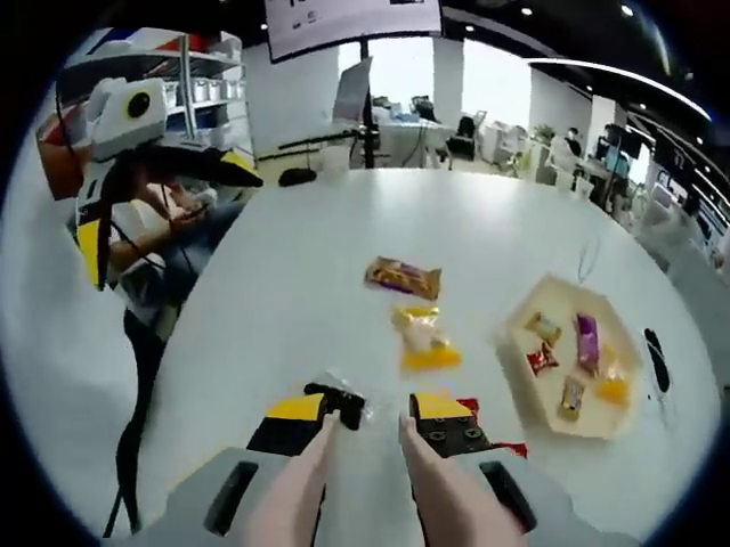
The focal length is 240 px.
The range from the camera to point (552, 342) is 0.198 m.
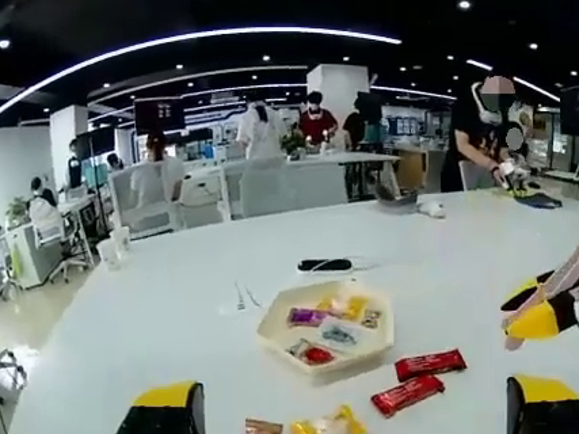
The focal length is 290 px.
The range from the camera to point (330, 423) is 0.241 m.
